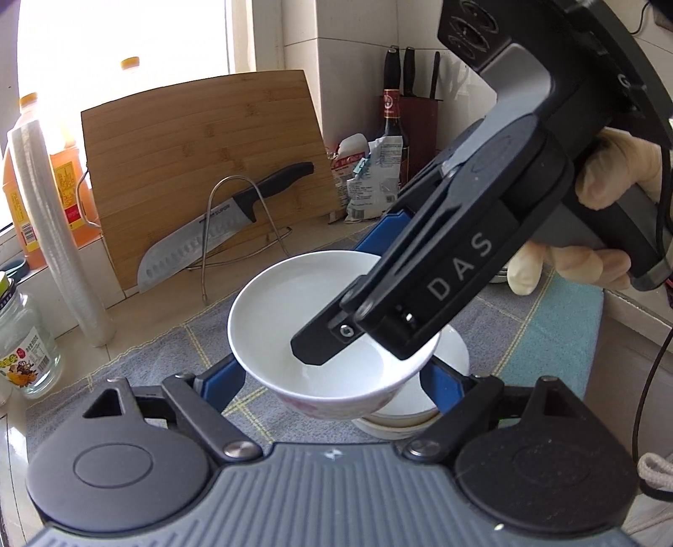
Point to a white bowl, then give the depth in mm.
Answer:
(294, 303), 197 mm

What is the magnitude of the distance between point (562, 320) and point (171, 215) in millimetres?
542

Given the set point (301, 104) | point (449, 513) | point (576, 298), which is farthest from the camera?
point (301, 104)

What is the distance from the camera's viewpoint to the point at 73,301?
0.957ft

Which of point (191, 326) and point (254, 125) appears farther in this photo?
point (254, 125)

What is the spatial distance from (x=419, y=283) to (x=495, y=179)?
33 millimetres

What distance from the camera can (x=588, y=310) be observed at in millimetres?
348

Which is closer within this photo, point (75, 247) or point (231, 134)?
point (75, 247)

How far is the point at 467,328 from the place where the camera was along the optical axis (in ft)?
1.14

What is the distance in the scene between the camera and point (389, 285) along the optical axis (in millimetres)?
82

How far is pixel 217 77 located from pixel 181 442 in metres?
0.48

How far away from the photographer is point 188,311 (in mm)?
391

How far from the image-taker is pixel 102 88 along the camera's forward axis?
1.068 ft

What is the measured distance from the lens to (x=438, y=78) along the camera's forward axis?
57.2 centimetres

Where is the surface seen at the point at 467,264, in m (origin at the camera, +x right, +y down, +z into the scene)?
(0.034, -0.004, 0.074)

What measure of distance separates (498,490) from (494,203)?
64 millimetres

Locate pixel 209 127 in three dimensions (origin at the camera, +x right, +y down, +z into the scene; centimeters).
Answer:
(-17.2, -21.6, 37.5)

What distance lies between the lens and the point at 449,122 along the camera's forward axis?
0.61m
